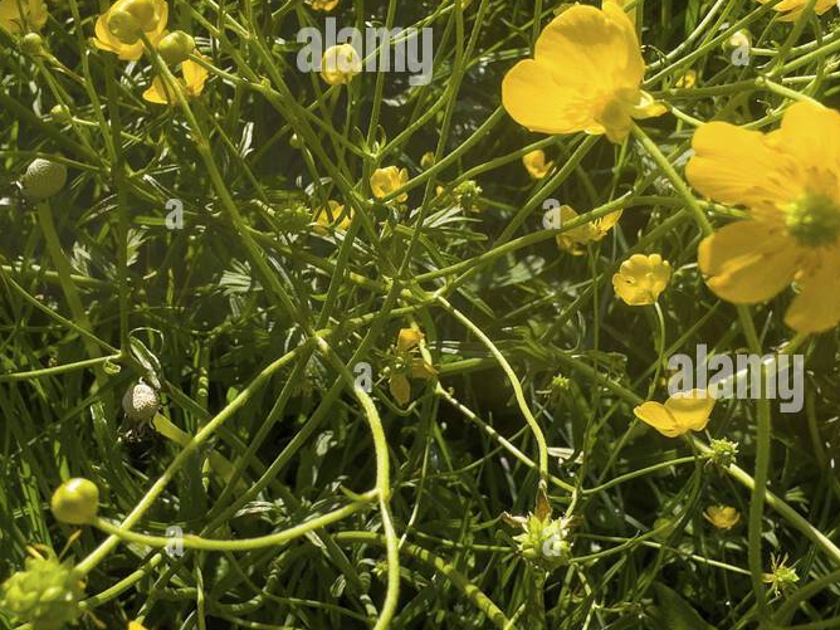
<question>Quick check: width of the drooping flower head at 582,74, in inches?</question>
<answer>0.7 in</answer>
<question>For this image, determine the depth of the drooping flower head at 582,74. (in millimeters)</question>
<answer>167 mm</answer>
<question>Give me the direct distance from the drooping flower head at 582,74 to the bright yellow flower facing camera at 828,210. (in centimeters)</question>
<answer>3.2 cm</answer>
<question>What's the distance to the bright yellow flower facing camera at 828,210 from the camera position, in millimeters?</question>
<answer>150 mm</answer>
